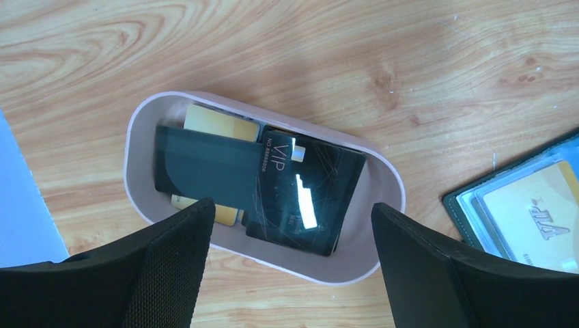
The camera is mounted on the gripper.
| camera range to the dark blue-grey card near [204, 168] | 22.6 cm |
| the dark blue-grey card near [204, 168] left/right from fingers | Left 7.0 cm |
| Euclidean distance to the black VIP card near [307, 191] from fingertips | 6.9 cm |
